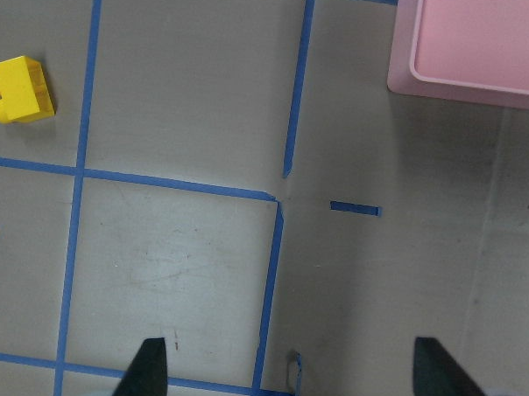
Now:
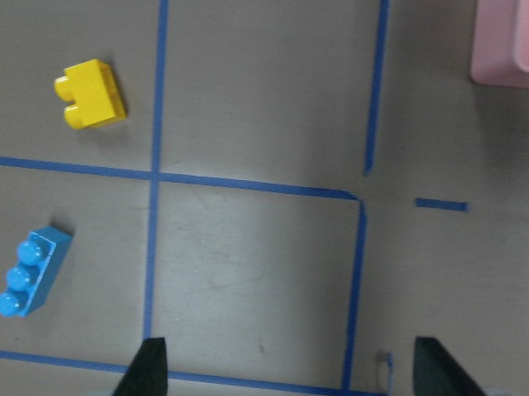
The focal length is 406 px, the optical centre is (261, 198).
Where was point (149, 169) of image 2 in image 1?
[74, 164]
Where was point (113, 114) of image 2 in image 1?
[38, 110]
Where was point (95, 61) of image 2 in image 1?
[23, 58]
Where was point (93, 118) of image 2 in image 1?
[18, 113]
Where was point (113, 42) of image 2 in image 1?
[45, 41]
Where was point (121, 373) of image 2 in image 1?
[36, 367]
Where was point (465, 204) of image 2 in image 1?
[378, 209]
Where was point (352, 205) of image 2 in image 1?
[270, 206]
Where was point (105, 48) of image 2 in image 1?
[38, 46]
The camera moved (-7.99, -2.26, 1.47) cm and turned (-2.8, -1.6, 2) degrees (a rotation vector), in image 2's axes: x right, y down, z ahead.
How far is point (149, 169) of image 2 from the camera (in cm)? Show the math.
In image 1: (74, 164)
Lens distortion: small
With the camera's turn undone = (74, 164) rotated by (2.8, 1.6, -2) degrees = (85, 151)
Disparity in x = 85 - 149 = -64 px
Pixels from centre = 85 - 261 = -176 px
Depth = (focal length · move right - pixels from centre · move ahead) / disparity = (406 · (-7.99) - (-176) · 1.47) / (-64) = (-3243.94 - (-258.72)) / (-64) = -2985.22 / (-64) = 46.6 cm
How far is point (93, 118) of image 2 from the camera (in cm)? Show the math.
In image 1: (18, 113)
Lens distortion: small
With the camera's turn undone = (18, 113) rotated by (2.8, 1.6, -2) degrees = (27, 102)
Disparity in x = 27 - 93 = -66 px
Pixels from centre = 27 - 261 = -234 px
Depth = (focal length · move right - pixels from centre · move ahead) / disparity = (406 · (-7.99) - (-234) · 1.47) / (-66) = (-3243.94 - (-343.98)) / (-66) = -2899.96 / (-66) = 43.9 cm
